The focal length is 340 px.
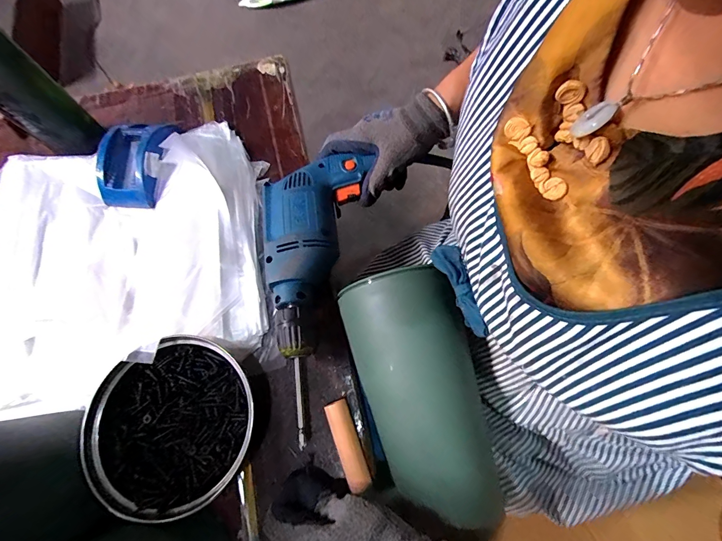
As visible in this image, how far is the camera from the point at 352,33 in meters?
1.59

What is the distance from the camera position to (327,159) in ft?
1.35

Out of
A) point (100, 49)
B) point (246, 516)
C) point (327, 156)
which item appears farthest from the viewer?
point (100, 49)

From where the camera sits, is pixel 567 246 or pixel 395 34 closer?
pixel 567 246

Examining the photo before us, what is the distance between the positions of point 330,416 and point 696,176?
1.011 feet

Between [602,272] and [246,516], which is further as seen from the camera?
[246,516]

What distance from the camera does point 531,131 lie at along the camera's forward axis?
0.18 metres

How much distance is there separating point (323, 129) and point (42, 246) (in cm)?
103.9

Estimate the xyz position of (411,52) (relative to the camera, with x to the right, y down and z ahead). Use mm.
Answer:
(224, -979, 1537)

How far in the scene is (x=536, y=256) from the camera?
179mm

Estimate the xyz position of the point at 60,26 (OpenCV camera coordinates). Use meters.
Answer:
(-1.643, -1.338, 1.880)

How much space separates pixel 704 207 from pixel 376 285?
25.0cm

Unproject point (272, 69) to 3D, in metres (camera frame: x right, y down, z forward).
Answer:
(-0.137, -0.312, 0.532)

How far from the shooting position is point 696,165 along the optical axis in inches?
4.86

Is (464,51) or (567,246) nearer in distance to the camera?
(567,246)

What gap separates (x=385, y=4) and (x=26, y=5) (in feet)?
5.50

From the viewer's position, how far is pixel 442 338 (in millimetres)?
338

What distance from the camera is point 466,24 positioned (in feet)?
5.46

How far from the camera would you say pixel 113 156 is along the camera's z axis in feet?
1.41

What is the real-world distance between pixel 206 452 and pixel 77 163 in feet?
1.35

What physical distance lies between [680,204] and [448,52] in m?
1.66

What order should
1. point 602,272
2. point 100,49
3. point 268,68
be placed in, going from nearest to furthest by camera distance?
point 602,272
point 268,68
point 100,49

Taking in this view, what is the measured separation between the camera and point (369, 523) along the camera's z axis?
255 millimetres
